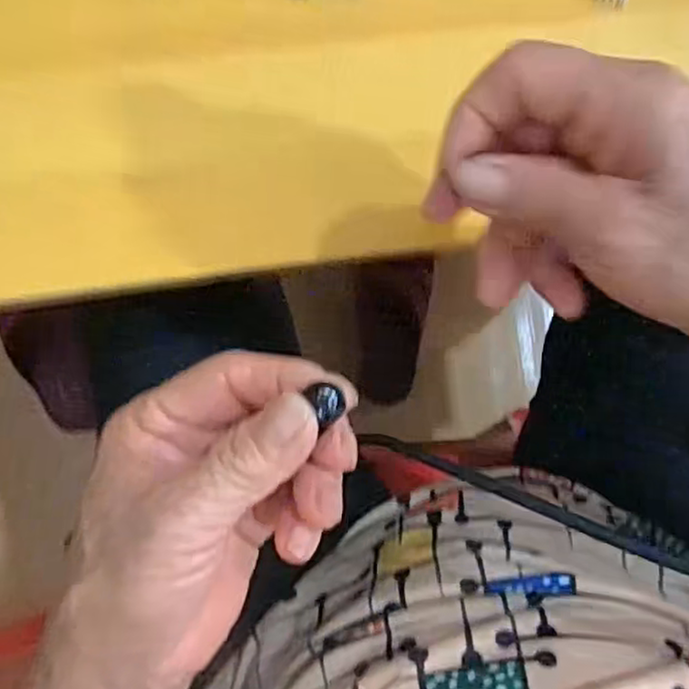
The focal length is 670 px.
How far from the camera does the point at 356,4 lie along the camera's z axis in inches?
12.43

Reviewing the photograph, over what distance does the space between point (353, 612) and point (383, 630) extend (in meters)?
0.020

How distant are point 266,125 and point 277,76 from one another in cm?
2.3

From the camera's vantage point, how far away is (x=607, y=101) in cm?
19.3

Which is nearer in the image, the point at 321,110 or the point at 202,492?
the point at 202,492

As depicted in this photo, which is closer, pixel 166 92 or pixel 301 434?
pixel 301 434

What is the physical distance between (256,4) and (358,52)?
0.050m

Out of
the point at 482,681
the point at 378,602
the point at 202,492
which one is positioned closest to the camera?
the point at 202,492

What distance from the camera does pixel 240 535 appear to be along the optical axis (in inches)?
9.76

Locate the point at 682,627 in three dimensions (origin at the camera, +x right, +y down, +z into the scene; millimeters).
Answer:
(144, 120, 271)

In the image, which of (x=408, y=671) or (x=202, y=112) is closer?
(x=408, y=671)

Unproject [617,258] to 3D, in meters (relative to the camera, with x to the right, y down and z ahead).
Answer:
(0.084, -0.026, 0.199)

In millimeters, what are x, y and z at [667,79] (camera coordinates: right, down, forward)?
(97, -79, 194)

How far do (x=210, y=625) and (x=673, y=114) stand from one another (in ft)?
0.730

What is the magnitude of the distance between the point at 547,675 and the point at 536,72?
0.205 m

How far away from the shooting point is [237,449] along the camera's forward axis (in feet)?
0.691

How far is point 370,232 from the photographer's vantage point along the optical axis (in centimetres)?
29.5

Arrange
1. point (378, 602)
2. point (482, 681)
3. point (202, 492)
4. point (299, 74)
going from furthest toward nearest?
point (299, 74) > point (378, 602) > point (482, 681) > point (202, 492)

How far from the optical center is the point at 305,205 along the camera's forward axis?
318 mm

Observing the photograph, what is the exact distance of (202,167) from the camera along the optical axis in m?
0.319

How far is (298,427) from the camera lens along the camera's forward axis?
0.676 ft

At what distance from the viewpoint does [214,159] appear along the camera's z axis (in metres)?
0.319

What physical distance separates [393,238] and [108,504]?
0.156m
